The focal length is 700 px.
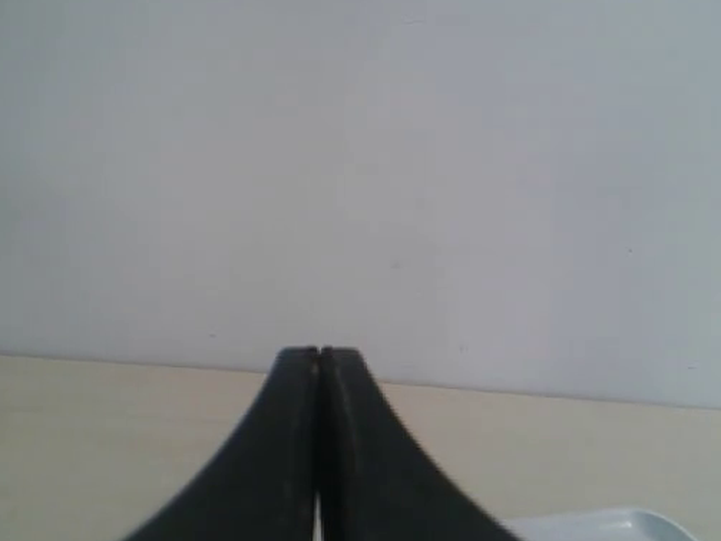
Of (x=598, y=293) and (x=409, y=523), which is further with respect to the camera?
(x=598, y=293)

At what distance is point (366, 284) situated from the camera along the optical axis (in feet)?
2.25

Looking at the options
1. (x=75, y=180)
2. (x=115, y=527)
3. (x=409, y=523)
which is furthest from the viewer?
(x=75, y=180)

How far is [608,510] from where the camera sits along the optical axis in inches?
22.01

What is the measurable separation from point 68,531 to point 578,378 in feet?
1.68

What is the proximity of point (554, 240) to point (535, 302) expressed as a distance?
2.58 inches

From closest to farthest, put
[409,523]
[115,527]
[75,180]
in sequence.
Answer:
[409,523]
[115,527]
[75,180]

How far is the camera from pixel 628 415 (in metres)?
0.74

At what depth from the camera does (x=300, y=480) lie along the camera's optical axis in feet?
0.25

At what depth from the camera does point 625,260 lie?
27.82 inches

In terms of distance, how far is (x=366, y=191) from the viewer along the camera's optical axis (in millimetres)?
648

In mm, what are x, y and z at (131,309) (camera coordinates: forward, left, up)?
(667, 218, -37)

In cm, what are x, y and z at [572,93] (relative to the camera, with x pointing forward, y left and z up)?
(63.4, -18.9, 15.8)

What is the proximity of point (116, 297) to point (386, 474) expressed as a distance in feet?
2.06

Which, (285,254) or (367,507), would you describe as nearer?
(367,507)

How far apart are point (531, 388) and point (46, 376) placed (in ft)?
1.55

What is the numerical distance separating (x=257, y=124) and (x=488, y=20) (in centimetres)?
21.8

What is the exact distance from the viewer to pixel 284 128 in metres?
0.62

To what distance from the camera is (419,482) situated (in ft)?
0.25

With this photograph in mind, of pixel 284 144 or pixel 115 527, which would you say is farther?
pixel 284 144

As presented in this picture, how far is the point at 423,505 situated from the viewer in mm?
72

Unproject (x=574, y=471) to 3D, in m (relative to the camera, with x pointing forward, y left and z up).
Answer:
(0.618, -0.176, -0.165)

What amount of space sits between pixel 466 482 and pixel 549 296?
0.22 m
